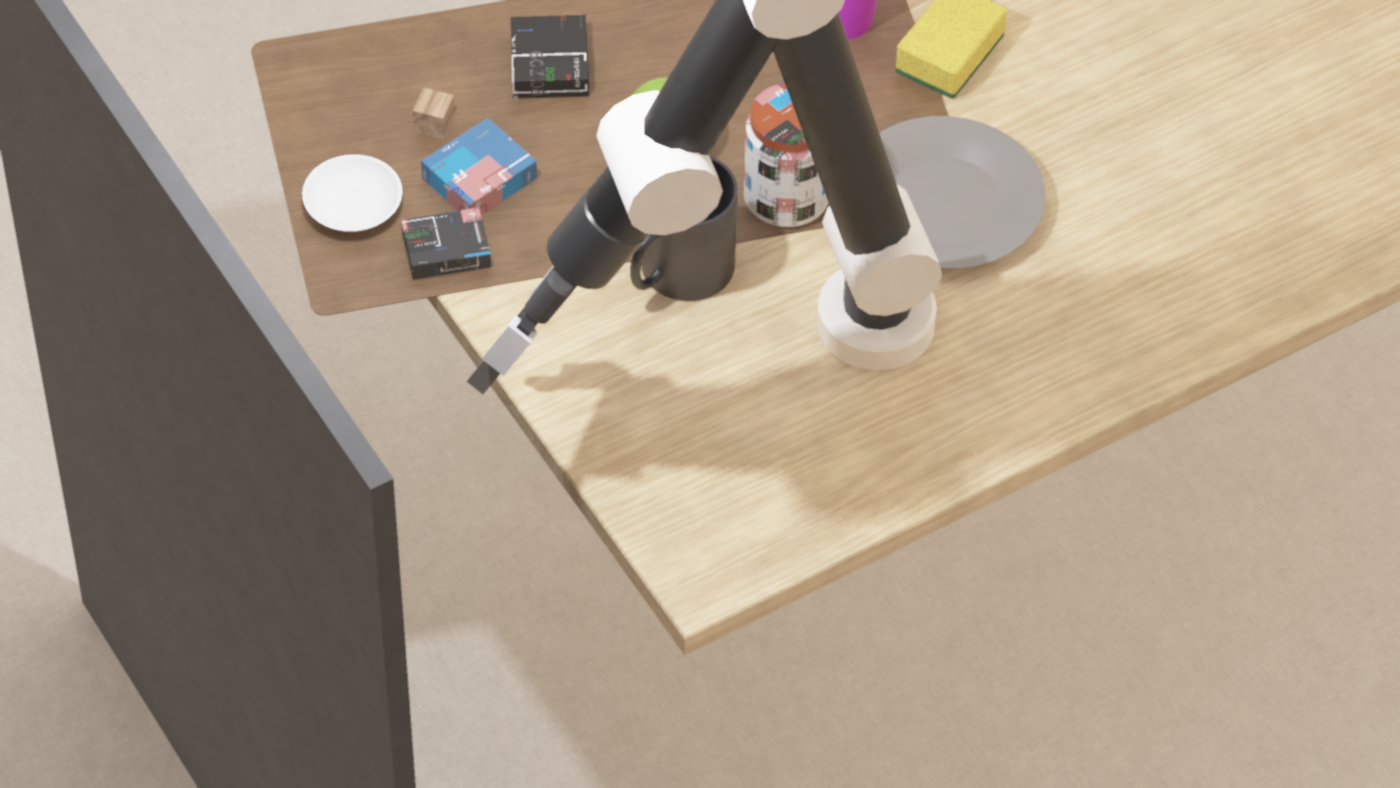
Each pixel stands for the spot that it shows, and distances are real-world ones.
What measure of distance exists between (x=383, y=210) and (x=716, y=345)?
348 millimetres

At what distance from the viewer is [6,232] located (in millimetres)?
4730

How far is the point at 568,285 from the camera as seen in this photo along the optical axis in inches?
140.31

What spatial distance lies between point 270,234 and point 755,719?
85.3cm

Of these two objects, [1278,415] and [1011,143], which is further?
[1278,415]

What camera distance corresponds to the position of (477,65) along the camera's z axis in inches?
158.08

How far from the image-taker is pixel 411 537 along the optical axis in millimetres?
4480

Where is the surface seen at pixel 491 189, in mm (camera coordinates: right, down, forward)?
(-196, -192, 3885)

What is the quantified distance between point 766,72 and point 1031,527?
0.73m

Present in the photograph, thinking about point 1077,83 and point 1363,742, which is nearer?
point 1077,83

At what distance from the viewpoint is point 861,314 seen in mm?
3772

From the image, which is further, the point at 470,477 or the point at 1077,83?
the point at 470,477

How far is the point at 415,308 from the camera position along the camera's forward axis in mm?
4672

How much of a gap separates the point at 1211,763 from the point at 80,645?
1.20m

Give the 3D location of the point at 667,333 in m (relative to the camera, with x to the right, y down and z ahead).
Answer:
(-0.030, -0.056, 3.820)

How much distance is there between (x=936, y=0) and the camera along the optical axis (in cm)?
402.4

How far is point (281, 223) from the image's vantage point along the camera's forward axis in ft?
15.57
